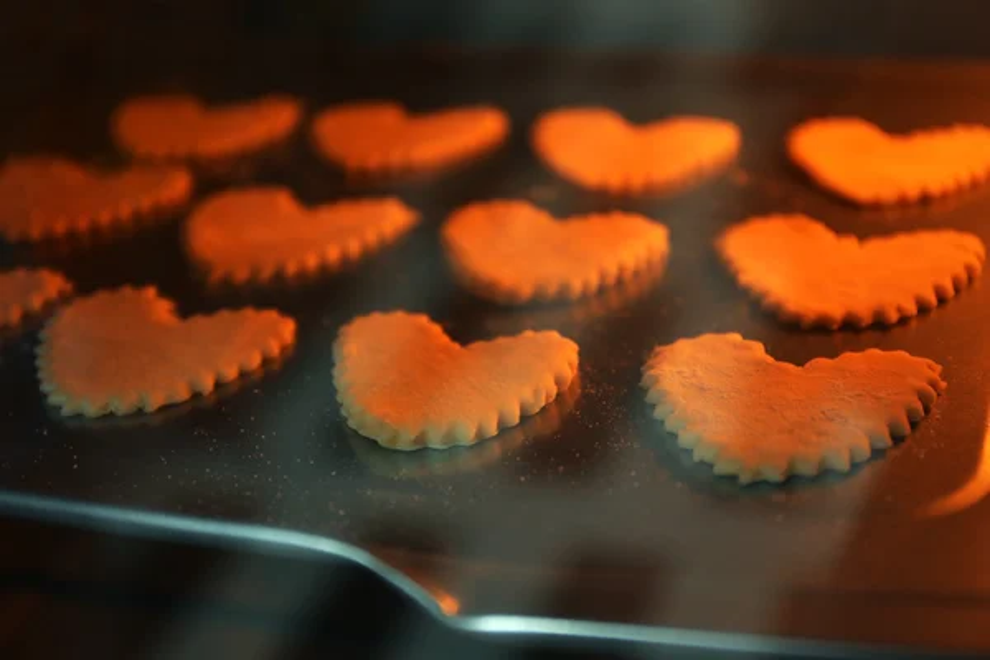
What distance separates the heart-shaped cookie near <784, 406> from the camera in cm? Reply in plain English.
Answer:
Maybe 34.3 cm.
How far apart are the heart-shaped cookie near <784, 406> and the point at <627, 99> in real space, point to point in cm? Reply in plain English.
Answer:
Estimated: 16.7 cm.
Which would the camera see as farther away: the point at <627, 99> or the point at <707, 228>? Reply in plain English.
Answer:
It's the point at <627, 99>.
Estimate the camera's range to the point at <835, 203>. Report lengths in cm. Reply in plain English.
Answer:
The camera is 42.0 cm from the point at <835, 203>.
Under 60 cm from the camera, the point at <654, 248>? True or false?
Answer:
True.
